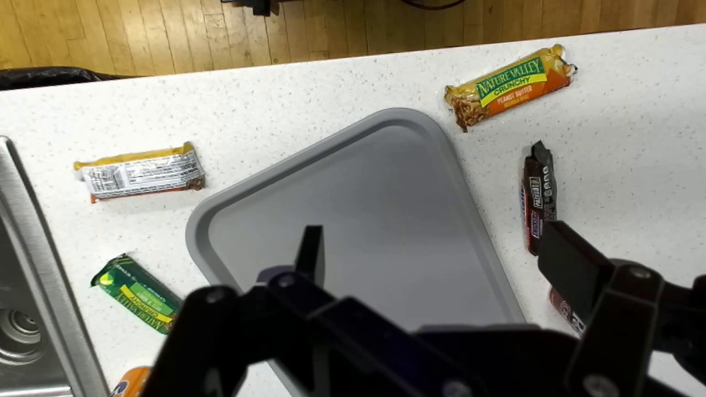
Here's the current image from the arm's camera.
How much farther than point column 592, row 172 is point column 190, row 41 from the camera? Tell me briefly. Answer: Just about 75.3cm.
Camera-to-grey tray at column 364, row 193 range? Tell me briefly. Answer: The depth is 44.4cm.
How far apart, point to point, are the grey tray at column 364, row 193 and point column 592, row 172? Tell me briefly. Answer: I'd say 25.5cm.
What is the distance between the camera and point column 128, row 166? Tell me briefly. Answer: Its depth is about 40.3cm.
whats closer to the camera point column 556, row 32 or point column 75, row 219
Tell me briefly. Answer: Point column 75, row 219 is in front.
Let me know the depth of point column 221, row 225. Tell me briefly. Answer: 45.2cm.
